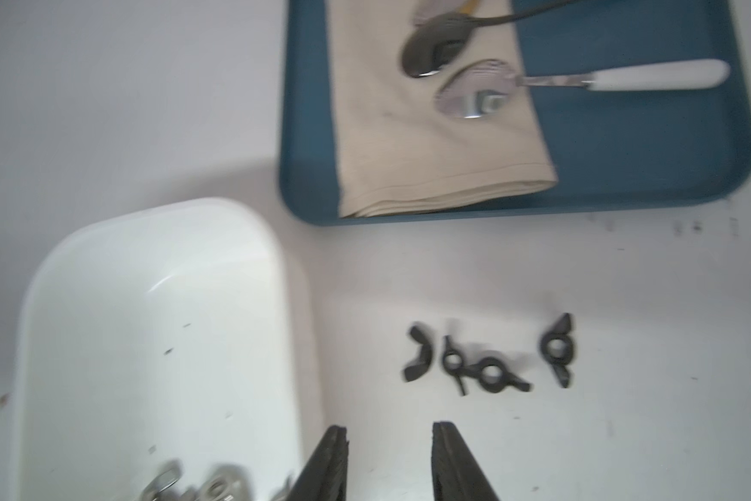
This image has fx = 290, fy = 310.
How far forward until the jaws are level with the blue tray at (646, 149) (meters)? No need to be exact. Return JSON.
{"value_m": 0.14}
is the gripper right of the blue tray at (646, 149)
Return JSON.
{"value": false}
